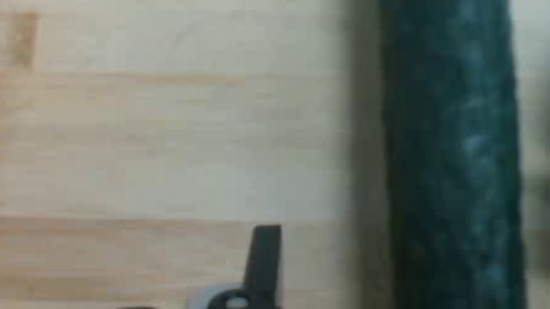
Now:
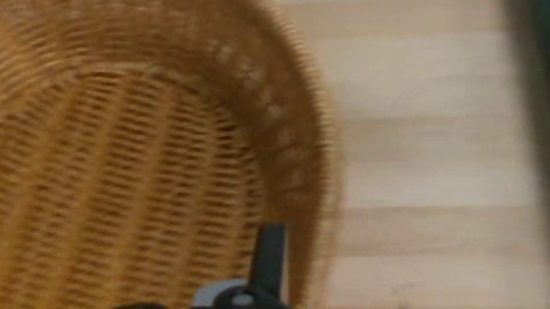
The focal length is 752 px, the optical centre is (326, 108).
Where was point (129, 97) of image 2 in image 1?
out of view
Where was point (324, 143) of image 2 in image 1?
out of view
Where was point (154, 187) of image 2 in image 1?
out of view
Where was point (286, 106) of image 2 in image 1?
out of view
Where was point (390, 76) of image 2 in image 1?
[150, 12]
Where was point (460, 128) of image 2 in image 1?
[248, 101]
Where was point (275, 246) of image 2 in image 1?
on the gripper
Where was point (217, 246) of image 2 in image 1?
out of view
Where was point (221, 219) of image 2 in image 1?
out of view
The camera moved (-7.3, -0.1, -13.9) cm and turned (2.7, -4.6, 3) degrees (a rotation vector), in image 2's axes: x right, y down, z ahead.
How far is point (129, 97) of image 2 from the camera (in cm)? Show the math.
In image 1: out of view, so can't triangulate
Depth ≈ 40.7 cm
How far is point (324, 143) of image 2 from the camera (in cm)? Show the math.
In image 1: out of view, so can't triangulate
Depth ≈ 30.5 cm
